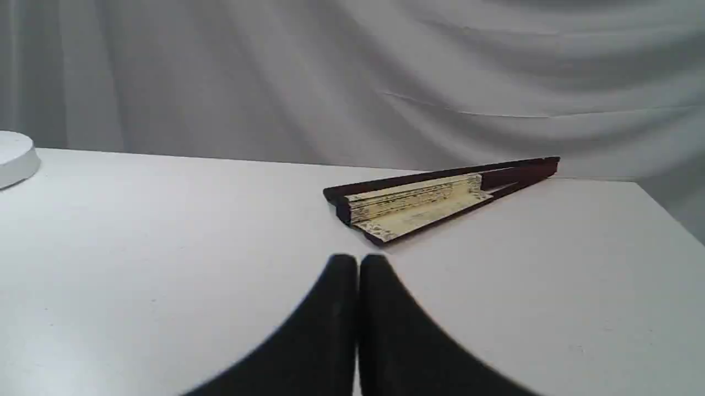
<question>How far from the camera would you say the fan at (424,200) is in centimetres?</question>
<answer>Around 60.7 cm</answer>
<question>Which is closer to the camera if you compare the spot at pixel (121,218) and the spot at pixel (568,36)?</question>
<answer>The spot at pixel (121,218)</answer>
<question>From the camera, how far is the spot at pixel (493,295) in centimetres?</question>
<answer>Around 46.2 cm</answer>
